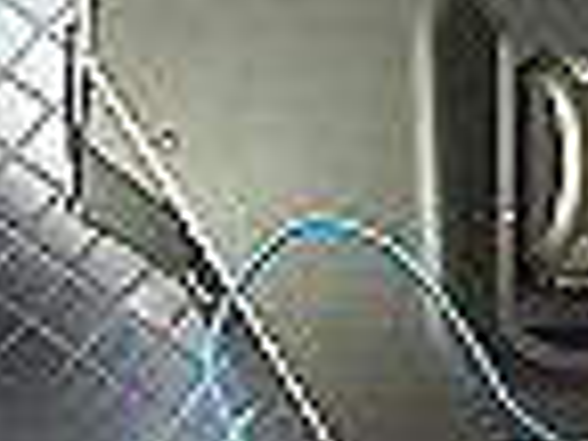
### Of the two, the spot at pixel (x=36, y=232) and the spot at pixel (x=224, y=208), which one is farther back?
The spot at pixel (x=36, y=232) is the farther one.

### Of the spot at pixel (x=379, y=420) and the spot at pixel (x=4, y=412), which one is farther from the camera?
The spot at pixel (x=4, y=412) sits farther back.

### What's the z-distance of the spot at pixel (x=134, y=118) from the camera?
Around 397 mm.

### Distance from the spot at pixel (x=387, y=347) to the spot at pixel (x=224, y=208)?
115 mm

